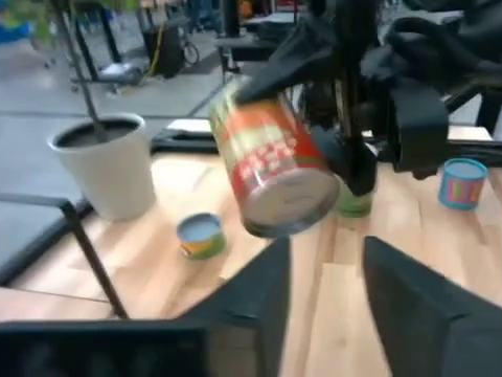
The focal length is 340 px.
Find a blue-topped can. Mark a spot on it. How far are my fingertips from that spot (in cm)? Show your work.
Where the fingertips would meet: at (328, 251), depth: about 11.0 cm
Blue-topped can: at (464, 171), depth: about 52.6 cm
Ahead = object depth - fingertip depth = 52.6 - 11.0 = 41.6 cm
Right of the fingertips: about 25.2 cm
Down from the fingertips: about -5.1 cm
Straight-line distance = sqrt(ahead^2 + right^2 + down^2) = sqrt(41.6^2 + 25.2^2 + (-5.1)^2) = 48.9 cm
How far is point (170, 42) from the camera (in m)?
4.442
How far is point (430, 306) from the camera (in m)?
0.063
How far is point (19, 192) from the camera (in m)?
2.317
